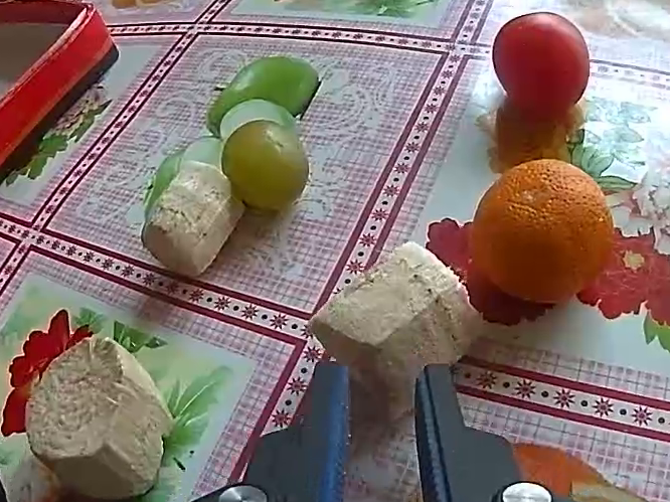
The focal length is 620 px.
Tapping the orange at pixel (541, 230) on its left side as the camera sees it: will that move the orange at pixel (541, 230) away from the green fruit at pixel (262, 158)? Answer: yes
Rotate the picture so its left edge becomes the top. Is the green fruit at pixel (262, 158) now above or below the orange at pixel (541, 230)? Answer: above
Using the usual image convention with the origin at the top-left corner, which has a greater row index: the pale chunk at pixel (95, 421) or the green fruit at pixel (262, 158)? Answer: the pale chunk
